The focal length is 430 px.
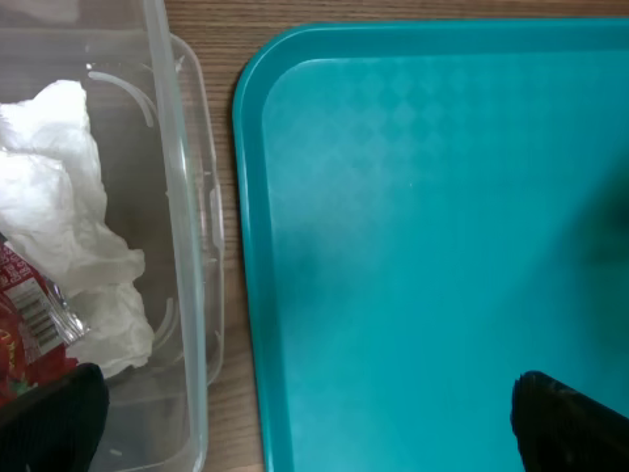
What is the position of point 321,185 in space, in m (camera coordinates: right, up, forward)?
(0.004, 0.029, 0.243)

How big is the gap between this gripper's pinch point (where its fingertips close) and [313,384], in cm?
16.7

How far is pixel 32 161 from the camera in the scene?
0.599 feet

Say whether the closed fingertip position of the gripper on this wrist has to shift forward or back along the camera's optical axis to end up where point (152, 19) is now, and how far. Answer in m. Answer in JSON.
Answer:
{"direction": "forward", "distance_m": 0.028}

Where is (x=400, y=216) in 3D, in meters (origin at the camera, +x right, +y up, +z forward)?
(0.051, 0.011, 0.253)

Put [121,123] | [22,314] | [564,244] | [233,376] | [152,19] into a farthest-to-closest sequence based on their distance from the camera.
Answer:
[564,244] > [233,376] > [121,123] > [22,314] > [152,19]

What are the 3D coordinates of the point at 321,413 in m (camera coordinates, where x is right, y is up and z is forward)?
(0.004, -0.107, 0.256)

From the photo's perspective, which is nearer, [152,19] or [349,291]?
[152,19]

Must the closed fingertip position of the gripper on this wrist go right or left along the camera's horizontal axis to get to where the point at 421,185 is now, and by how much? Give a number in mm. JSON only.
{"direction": "right", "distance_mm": 65}

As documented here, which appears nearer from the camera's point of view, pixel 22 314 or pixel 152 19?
pixel 152 19

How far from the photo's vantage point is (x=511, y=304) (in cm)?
27.2

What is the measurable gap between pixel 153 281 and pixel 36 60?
0.404 feet

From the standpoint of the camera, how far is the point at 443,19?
0.247 metres

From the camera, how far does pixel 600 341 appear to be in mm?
287

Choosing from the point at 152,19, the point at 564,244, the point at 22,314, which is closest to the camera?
the point at 152,19

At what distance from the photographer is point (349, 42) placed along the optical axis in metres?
0.231

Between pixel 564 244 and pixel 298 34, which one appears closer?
pixel 298 34

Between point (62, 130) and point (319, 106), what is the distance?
0.130 m

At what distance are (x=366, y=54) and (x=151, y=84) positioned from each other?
118 mm

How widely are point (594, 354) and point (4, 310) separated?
13.44 inches

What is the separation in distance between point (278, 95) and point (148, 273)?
11.9cm

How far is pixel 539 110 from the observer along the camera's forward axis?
263 millimetres

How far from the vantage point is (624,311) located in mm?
288

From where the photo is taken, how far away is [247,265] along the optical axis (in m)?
0.228

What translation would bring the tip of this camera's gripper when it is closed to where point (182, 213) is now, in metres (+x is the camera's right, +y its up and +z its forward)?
(-0.039, 0.041, 0.035)

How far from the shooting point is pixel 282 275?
9.60 inches

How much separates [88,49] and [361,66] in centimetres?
14.3
